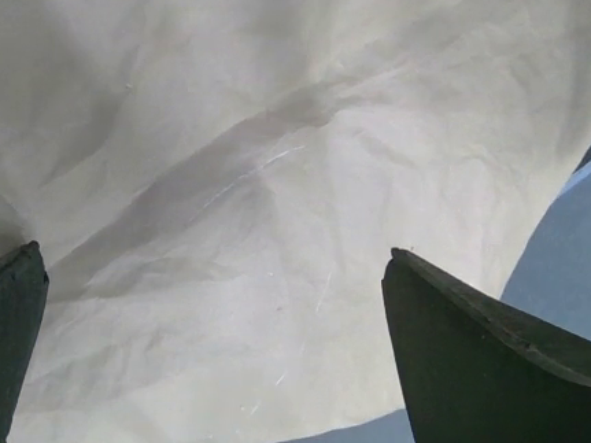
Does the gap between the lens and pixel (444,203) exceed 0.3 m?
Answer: No.
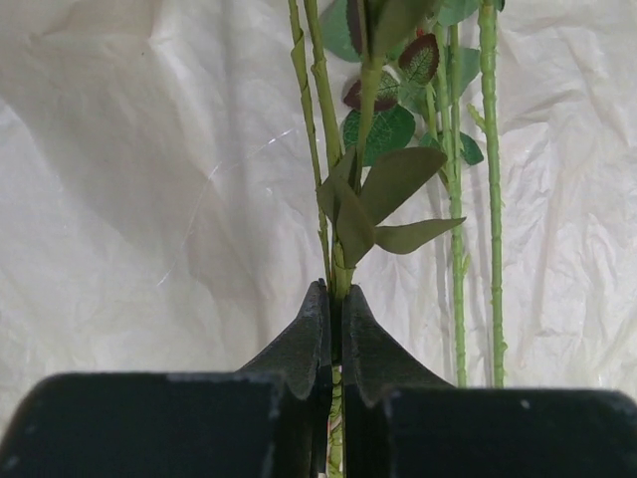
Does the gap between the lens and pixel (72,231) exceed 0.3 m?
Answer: No.
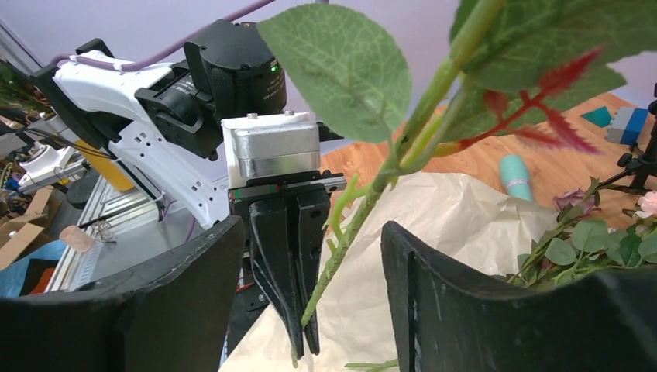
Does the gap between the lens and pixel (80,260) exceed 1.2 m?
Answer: No.
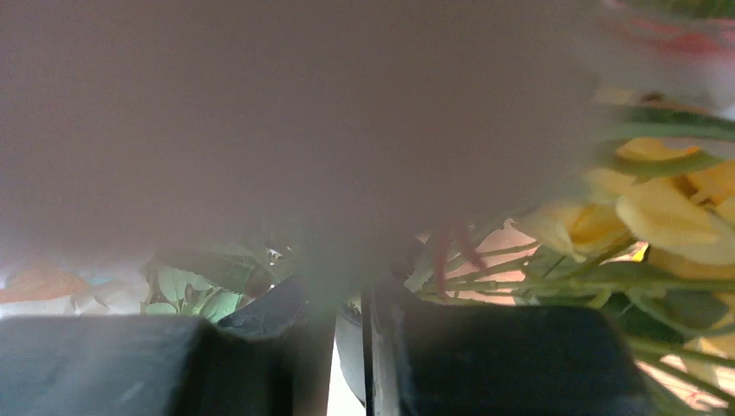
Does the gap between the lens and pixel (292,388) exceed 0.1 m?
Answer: No.
